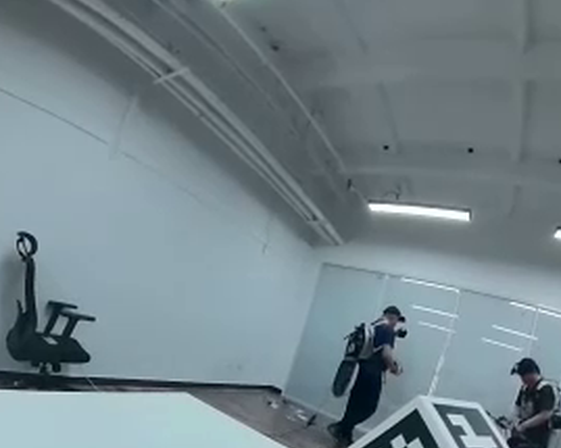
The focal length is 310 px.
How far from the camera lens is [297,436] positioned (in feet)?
8.879

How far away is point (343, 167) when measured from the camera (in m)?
3.899

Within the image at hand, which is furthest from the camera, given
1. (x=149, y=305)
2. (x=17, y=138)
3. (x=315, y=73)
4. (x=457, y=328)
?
(x=457, y=328)

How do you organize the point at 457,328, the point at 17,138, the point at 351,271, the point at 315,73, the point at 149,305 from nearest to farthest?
1. the point at 17,138
2. the point at 149,305
3. the point at 315,73
4. the point at 457,328
5. the point at 351,271

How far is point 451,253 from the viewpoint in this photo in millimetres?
4544

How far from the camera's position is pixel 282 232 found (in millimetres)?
4717

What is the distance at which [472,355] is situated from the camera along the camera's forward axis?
12.316 feet

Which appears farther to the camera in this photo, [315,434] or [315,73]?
[315,73]

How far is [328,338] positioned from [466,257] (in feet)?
7.629

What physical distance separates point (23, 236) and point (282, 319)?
151.16 inches

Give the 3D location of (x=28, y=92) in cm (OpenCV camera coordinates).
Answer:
(-173.2, -112.7, 195.0)

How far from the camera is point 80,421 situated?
1.067ft

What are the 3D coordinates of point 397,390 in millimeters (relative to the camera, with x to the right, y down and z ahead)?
(1706, 2139, 3898)

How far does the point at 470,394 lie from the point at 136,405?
4.476 meters

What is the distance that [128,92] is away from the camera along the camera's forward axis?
2.691 m

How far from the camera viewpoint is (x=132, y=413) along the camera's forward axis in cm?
42.7

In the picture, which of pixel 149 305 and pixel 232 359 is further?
pixel 232 359

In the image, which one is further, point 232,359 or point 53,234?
point 232,359

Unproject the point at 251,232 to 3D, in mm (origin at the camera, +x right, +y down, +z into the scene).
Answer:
(-366, 98, 4119)

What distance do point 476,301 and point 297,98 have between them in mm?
3404

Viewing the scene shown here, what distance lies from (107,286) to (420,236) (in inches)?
171.12

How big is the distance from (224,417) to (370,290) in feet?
14.797

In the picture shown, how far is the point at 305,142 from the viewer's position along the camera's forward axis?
411.4cm
